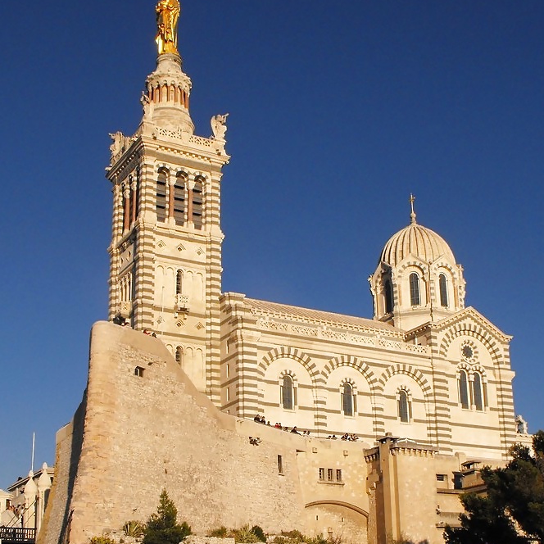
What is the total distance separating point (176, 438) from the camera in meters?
30.9

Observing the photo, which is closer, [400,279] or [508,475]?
[508,475]

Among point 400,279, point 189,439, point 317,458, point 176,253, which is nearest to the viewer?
point 189,439

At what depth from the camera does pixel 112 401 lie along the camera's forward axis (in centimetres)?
2917

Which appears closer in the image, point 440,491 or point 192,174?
point 440,491

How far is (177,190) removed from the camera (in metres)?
48.5

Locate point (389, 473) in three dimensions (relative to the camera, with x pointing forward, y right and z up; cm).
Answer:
(3804, 509, -871)

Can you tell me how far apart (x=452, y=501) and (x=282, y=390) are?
10100 millimetres

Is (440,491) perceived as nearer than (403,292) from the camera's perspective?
Yes

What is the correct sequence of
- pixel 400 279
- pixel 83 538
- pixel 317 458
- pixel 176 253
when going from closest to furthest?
1. pixel 83 538
2. pixel 317 458
3. pixel 176 253
4. pixel 400 279

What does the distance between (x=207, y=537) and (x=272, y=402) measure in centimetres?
1469

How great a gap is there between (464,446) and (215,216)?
18662 millimetres

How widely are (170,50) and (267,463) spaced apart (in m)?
28.8

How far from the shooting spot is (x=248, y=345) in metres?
43.8

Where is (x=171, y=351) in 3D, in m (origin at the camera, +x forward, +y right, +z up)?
(43.93, -4.95, -3.91)

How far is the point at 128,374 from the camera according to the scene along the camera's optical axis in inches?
1185

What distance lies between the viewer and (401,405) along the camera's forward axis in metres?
47.8

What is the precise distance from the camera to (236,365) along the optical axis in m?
43.4

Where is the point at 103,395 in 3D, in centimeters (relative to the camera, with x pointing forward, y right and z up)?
(2903, -548, -402)

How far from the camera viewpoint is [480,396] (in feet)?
167

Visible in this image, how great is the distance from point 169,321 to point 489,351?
19513 mm

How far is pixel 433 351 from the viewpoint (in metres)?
49.7

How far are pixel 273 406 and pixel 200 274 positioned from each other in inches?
314
